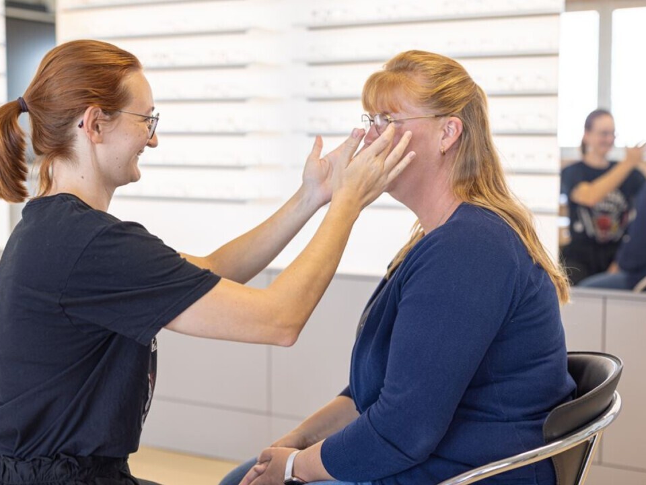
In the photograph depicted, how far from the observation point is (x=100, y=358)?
69.1 inches

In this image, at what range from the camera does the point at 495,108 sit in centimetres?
361

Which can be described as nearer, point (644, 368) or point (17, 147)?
point (17, 147)

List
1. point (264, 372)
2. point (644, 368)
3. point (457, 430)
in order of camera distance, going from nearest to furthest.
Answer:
point (457, 430), point (644, 368), point (264, 372)

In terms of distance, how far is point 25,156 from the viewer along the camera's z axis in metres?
1.90

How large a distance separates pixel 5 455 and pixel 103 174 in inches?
23.9

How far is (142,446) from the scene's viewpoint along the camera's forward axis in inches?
169

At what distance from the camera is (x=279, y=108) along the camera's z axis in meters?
3.96

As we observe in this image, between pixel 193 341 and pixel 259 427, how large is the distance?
0.50 metres

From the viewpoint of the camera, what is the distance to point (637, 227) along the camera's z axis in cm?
392

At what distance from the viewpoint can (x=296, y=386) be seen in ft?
12.8

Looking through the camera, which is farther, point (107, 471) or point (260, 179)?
point (260, 179)

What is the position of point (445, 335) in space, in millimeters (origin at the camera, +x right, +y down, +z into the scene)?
(221, 168, 1611)

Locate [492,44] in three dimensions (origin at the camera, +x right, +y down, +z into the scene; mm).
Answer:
(671, -784, 3558)

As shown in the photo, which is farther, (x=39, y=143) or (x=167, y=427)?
(x=167, y=427)

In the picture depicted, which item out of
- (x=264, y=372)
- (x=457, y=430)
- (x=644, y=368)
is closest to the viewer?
(x=457, y=430)

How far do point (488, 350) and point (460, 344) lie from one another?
0.35 ft

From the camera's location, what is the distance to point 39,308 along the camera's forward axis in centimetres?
167

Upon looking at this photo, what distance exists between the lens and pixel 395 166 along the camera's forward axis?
1.90 metres

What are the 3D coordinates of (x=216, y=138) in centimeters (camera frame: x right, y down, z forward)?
(-50, -48, 411)

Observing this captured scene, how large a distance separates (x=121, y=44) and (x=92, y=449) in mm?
2986

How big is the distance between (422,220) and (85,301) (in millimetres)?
777

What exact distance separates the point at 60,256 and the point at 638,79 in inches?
188
